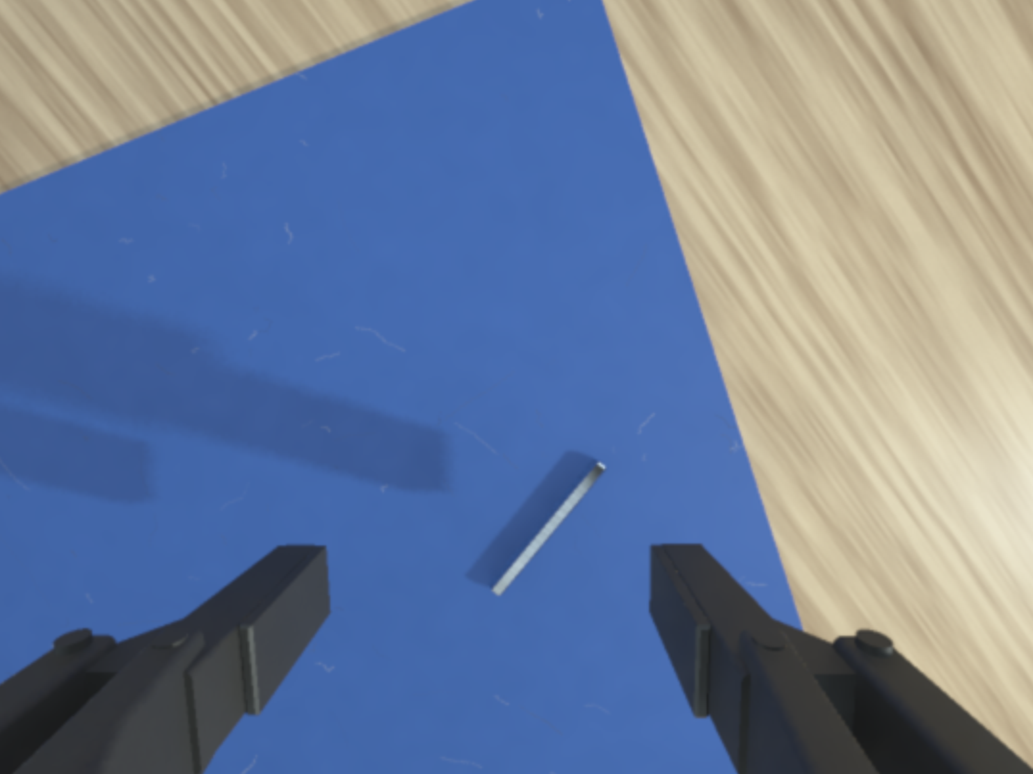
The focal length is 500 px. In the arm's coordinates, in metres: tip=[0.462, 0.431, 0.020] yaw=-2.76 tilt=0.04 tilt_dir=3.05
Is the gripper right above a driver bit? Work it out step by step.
Driver bit: pixel (548, 527)
Going straight down, the gripper lands at: (493, 523)
Error right in the picture: about 0.016 m
Error up in the picture: about 0.001 m
Picture right, in the arm's axes = (cos(yaw), sin(yaw)) = (cos(-2.76), sin(-2.76)) = (-0.928, -0.372)
Picture up, in the arm's axes = (-sin(yaw), cos(yaw)) = (0.372, -0.928)
Move = error right * picture right + error up * picture up = 0.016 * (-0.928, -0.372) + 0.001 * (0.372, -0.928) = (-0.014, -0.007) m
New position = tip + move = (0.462, 0.431) + (-0.014, -0.007) = (0.448, 0.424) m
Length of the move = sqrt((-0.014)^2 + (-0.007)^2) = 0.016 m
Lined up (within 0.02 m)? 0.016 < 0.02, so yes
